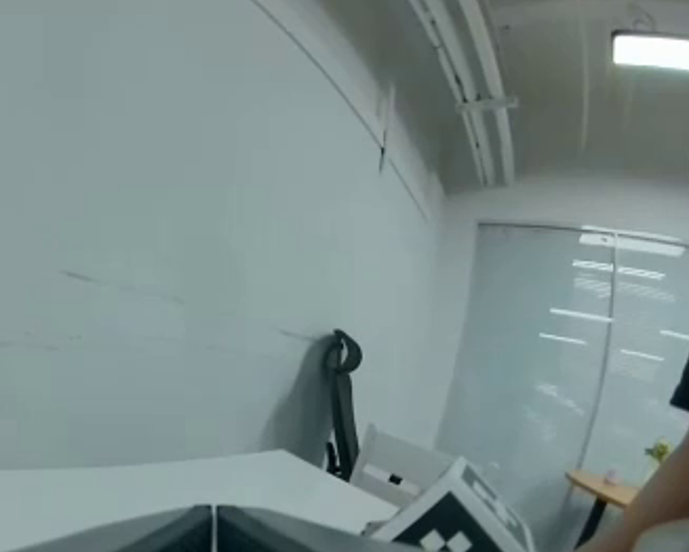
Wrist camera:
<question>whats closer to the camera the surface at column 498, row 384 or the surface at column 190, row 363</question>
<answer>the surface at column 190, row 363</answer>
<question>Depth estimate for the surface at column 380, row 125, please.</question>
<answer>around 1.76 m</answer>
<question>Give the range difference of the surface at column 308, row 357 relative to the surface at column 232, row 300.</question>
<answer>around 0.34 m</answer>
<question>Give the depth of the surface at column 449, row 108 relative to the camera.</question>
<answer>around 2.86 m</answer>
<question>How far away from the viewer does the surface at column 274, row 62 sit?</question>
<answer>around 1.05 m</answer>
